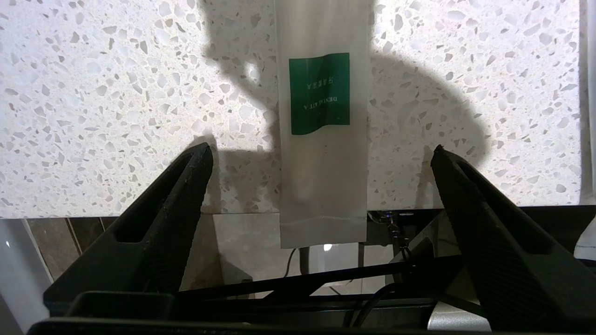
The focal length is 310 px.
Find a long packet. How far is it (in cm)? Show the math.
Position in the image: (321, 139)
Opposite edges: (280, 135), (368, 135)
Size in the image = 368 - 280 = 88 px
Actual size ≈ 3.8 cm
Depth = focal length * actual size / size in the image = 310 * 3.8 / 88 = 13.4 cm
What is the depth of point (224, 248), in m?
1.196
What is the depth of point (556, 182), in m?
0.139
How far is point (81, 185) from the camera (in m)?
0.145
